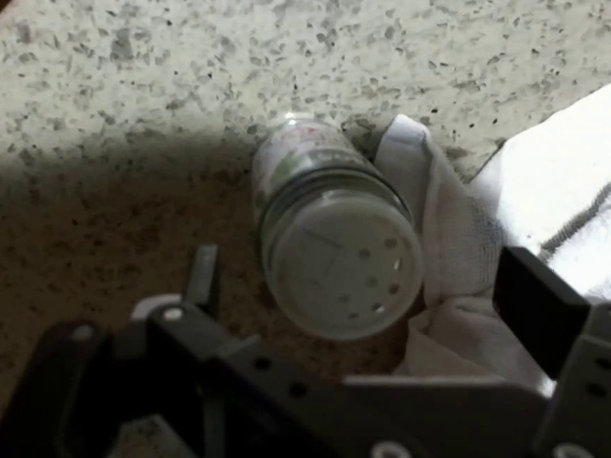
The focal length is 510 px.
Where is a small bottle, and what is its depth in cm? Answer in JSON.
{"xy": [341, 257], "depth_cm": 12.7}
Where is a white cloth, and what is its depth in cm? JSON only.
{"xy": [583, 194], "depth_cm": 23.6}
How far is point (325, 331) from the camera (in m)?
0.135
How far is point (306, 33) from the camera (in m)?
0.211
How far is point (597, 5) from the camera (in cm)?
21.5
